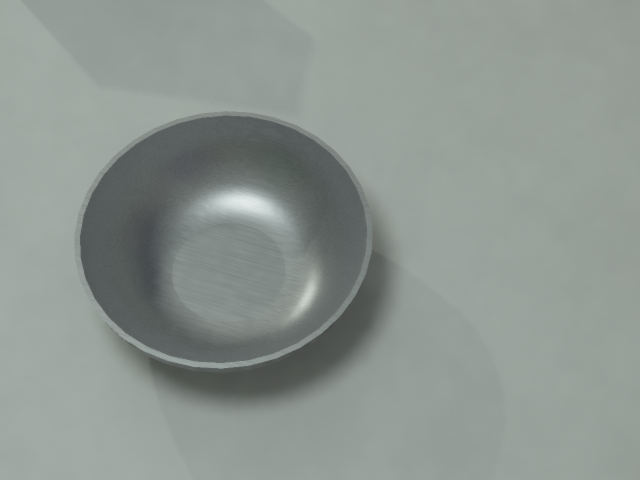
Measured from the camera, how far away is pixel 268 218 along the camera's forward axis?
2.559 feet

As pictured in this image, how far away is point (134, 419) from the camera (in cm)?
72.2

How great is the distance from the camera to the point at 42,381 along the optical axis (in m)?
0.734

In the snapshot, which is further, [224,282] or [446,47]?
[446,47]

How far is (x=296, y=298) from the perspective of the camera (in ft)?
2.472

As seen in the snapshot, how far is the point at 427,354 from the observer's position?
2.431 ft

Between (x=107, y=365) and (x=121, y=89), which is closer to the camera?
(x=107, y=365)

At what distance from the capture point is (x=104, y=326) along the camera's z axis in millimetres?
751

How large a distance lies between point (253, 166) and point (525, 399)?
204 mm

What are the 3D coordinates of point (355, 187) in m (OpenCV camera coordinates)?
(0.019, -0.029, 0.741)

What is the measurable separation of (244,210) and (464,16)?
0.658 feet

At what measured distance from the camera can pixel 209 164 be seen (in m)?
0.782

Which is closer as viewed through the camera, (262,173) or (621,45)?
(262,173)

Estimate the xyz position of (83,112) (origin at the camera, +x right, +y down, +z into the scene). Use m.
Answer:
(-0.144, -0.078, 0.824)

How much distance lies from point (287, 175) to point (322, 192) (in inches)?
0.98

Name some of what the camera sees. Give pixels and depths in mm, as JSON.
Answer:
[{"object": "bowl", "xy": [223, 241], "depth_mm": 773}]

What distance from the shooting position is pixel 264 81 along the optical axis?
0.836 m

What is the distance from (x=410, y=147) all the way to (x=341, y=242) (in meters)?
0.091
